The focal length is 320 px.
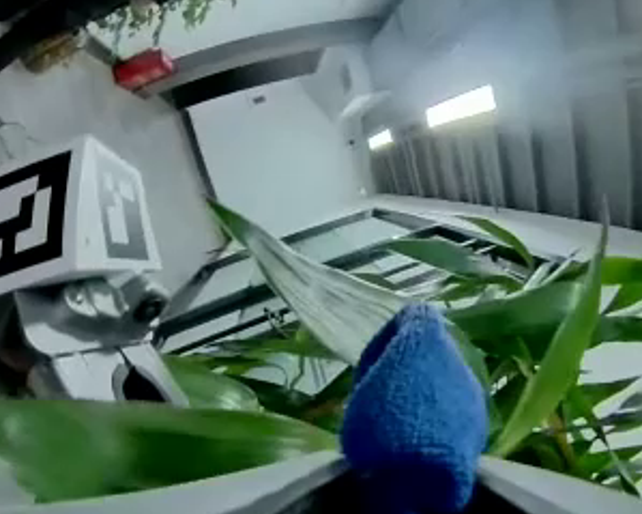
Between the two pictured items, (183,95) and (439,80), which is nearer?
(439,80)

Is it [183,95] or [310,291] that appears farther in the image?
[183,95]

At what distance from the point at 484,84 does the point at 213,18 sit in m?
2.938

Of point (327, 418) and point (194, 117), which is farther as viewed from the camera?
point (194, 117)

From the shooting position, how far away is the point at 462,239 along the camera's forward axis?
2290mm

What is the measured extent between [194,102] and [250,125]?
3.270 ft

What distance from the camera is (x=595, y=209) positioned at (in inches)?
70.26

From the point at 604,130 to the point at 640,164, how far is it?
350 millimetres

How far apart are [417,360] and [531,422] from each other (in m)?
0.149

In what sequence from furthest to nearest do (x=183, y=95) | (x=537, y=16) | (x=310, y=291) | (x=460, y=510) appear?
(x=183, y=95) > (x=537, y=16) > (x=310, y=291) > (x=460, y=510)

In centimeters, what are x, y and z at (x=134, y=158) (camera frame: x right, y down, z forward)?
(-227.2, -119.0, 385.0)

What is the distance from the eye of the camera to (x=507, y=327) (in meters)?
0.218

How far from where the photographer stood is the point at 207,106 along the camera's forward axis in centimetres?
554.1

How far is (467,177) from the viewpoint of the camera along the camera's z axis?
335.1cm

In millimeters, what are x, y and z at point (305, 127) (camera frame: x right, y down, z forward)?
(-316, -2234, 5655)

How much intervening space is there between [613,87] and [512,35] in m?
1.000

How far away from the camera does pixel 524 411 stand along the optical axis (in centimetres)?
16.2

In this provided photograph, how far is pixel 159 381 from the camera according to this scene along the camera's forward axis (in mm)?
185

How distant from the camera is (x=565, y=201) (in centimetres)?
207.0

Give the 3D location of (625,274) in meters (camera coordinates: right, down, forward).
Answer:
(0.323, 0.010, 0.249)

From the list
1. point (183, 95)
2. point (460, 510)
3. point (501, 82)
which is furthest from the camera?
point (183, 95)

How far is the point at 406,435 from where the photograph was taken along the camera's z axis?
66mm

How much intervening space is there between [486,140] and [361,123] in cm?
318.5
